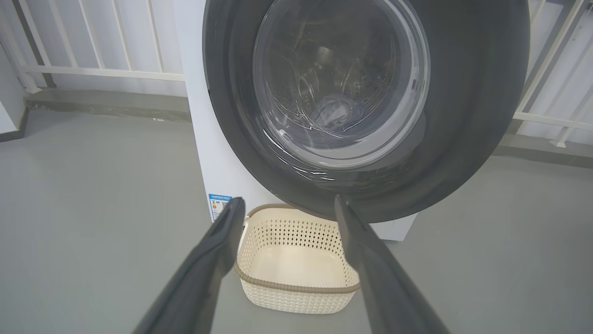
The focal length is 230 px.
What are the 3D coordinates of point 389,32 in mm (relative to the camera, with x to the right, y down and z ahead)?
(165, -228, 393)

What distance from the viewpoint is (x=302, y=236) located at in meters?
0.608

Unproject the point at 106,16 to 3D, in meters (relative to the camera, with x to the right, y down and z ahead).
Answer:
(-0.921, -0.702, 1.035)

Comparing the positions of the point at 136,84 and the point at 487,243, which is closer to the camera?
the point at 487,243

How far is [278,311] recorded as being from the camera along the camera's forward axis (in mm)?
479

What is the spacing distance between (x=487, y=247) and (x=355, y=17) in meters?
0.762

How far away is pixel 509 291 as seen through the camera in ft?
1.798

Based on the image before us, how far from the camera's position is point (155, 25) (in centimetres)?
103.4

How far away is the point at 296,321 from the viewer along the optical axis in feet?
1.526

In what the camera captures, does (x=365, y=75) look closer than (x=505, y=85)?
No

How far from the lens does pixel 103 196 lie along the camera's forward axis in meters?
0.726

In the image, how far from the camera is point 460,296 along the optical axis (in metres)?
0.531

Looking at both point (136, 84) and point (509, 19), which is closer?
point (509, 19)

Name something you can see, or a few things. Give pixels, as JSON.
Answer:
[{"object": "glass", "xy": [337, 112]}, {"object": "basket", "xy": [297, 287]}]

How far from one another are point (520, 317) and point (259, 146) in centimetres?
71.9

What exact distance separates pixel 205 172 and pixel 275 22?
37.0 cm

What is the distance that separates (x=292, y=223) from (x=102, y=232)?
53.5 cm

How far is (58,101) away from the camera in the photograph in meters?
1.158
